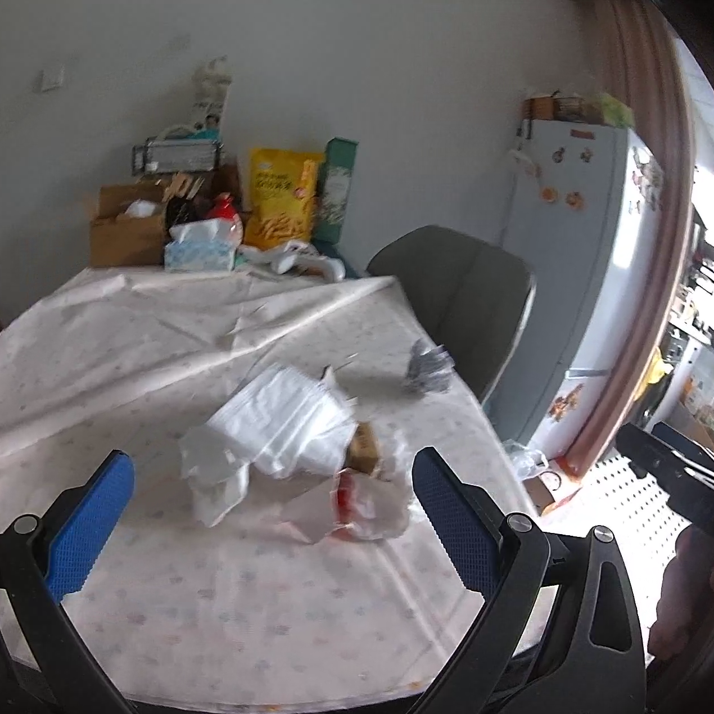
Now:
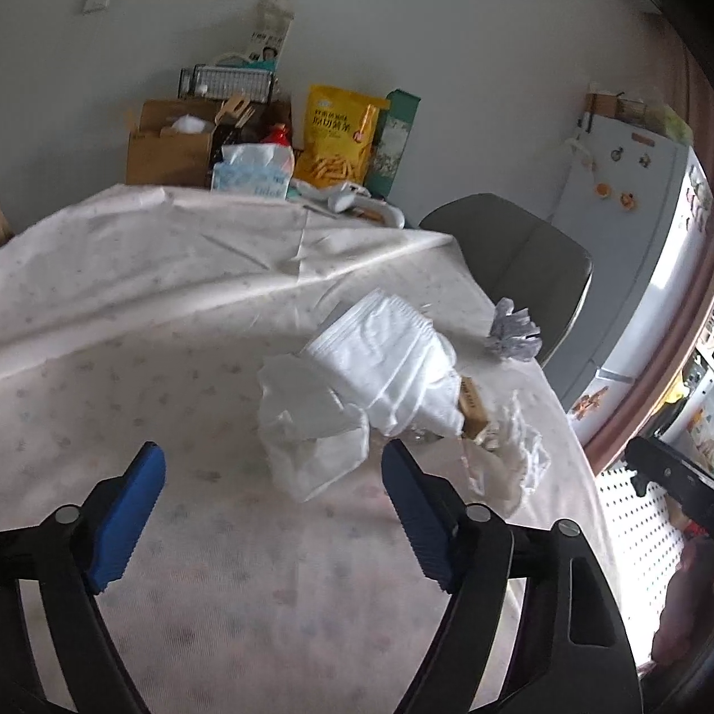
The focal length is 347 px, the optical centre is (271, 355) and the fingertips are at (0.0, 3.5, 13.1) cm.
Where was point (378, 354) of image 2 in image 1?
[266, 418]
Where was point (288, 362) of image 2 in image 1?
[201, 432]
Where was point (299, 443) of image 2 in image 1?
[214, 486]
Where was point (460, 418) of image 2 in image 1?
[340, 459]
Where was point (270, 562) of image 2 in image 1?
[196, 570]
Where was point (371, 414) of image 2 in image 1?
[258, 463]
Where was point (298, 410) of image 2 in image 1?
[203, 465]
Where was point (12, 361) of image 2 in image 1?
[14, 441]
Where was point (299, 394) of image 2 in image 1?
[207, 454]
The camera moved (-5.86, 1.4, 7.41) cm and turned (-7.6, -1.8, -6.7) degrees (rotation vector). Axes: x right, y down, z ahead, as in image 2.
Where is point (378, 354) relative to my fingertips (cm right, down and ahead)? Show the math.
In image 1: (266, 418)
Lens distortion: small
Corrected for the turn = (266, 418) rotated by (7.6, 1.8, 6.7) degrees = (272, 371)
Disparity in x = 272 − 378 = -106 px
Pixels from centre = 272 − 271 = 1 px
Depth = (focal length × move right − pixels from centre × move ahead) / disparity = (347 × (-5.86) − 1 × 7.41) / (-106) = (-2033.42 − 7.41) / (-106) = -2040.83 / (-106) = 19.3 cm
Right of the camera ≈ 6.2 cm
Down from the camera ≈ 0.0 cm
From the fingertips = (right, down, depth) − fingertips = (6.2, 0.0, 19.3) − (0.0, 3.5, 13.1) = (6.2, -3.5, 6.2) cm
If I closed now, would that point be between the fingertips? no
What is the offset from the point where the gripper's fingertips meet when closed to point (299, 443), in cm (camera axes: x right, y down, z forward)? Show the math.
In image 1: (214, 486)
Lens distortion: too large to triangulate
Depth by eye ≈ 15.3 cm
Right of the camera = (x − centre x) × depth / focal length = (299 − 271) × 15.3 / 347 = 1.2 cm
Down from the camera = (y − centre y) × depth / focal length = (443 − 355) × 15.3 / 347 = 3.9 cm
From the fingertips = (right, down, depth) − fingertips = (1.2, 3.9, 15.3) − (0.0, 3.5, 13.1) = (1.2, 0.4, 2.2) cm
If I closed now, would that point be between the fingertips? no
